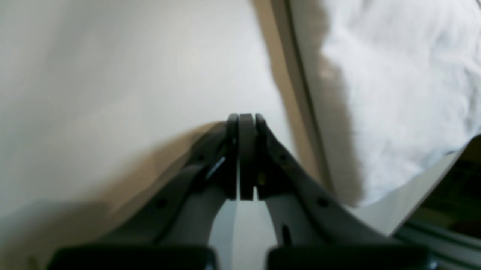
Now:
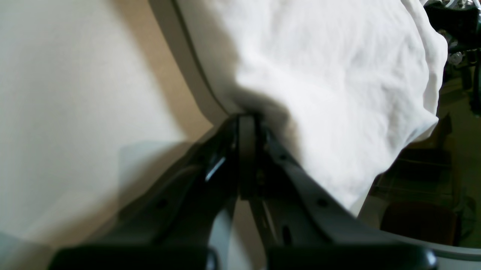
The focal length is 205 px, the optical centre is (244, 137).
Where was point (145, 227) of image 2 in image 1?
on the gripper
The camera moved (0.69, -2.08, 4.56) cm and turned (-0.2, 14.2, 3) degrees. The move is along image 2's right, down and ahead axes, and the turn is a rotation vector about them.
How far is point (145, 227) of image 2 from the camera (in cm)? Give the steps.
Match in image 1: it moves with the camera, so can't triangulate
Estimated depth: about 5.4 cm
